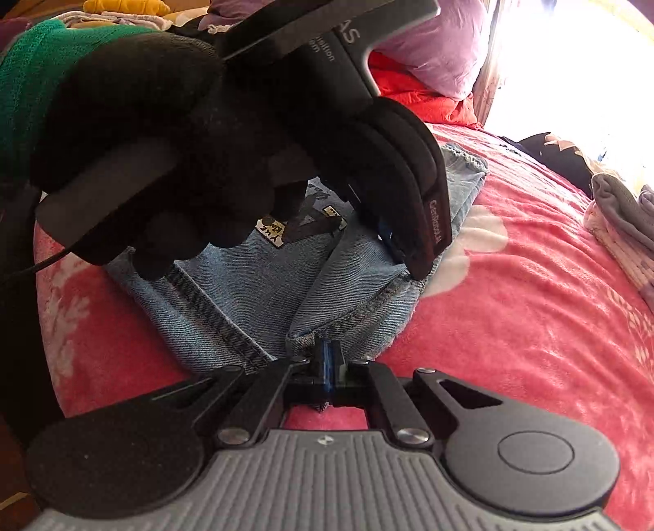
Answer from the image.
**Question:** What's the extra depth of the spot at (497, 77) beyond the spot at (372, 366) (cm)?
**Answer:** approximately 140 cm

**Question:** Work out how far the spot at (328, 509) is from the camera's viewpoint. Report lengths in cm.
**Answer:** approximately 4 cm

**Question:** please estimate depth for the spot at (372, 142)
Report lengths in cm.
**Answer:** approximately 9 cm

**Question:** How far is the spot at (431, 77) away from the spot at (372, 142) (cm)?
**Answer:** approximately 68 cm

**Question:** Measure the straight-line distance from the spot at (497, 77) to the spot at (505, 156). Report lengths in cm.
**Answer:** approximately 162 cm

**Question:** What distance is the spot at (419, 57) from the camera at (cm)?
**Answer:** approximately 52 cm

